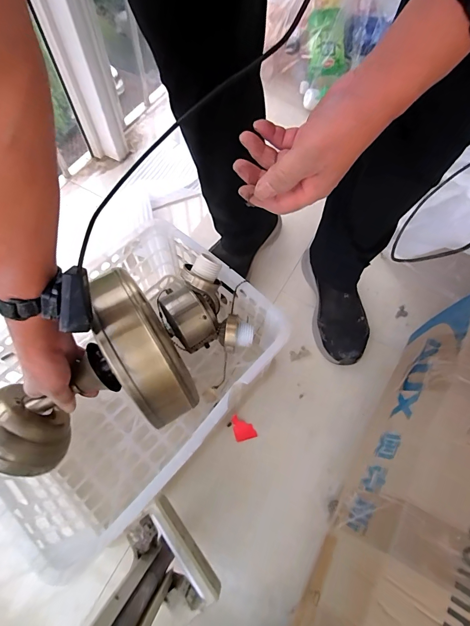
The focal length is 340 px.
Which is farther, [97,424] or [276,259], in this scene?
[276,259]

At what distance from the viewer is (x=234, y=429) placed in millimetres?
605

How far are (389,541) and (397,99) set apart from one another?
435mm

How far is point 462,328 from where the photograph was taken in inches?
19.61

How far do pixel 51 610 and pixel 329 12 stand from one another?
1.339 meters

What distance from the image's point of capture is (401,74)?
0.828ft

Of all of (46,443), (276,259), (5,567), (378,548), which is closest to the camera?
(378,548)

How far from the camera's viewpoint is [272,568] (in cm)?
52.9

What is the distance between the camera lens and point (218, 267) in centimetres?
50.1

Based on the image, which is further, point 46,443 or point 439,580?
point 46,443

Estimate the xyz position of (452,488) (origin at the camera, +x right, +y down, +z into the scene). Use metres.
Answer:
(0.246, 0.199, 0.385)

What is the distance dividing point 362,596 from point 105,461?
0.400 meters

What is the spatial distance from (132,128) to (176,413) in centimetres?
80.1

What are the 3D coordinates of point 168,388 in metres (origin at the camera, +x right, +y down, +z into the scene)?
(-0.087, 0.099, 0.444)

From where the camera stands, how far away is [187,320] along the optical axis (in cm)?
49.9

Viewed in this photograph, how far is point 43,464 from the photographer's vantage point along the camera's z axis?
1.529 feet

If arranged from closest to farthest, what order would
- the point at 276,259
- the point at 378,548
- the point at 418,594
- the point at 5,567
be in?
1. the point at 418,594
2. the point at 378,548
3. the point at 5,567
4. the point at 276,259

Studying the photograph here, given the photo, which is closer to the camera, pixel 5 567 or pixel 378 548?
pixel 378 548

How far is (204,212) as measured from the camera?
176.0 centimetres

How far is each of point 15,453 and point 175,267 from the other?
385 millimetres

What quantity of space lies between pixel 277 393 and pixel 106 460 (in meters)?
0.316

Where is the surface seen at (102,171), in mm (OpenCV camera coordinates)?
(-328, -353, 844)

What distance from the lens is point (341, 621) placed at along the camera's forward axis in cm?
36.1
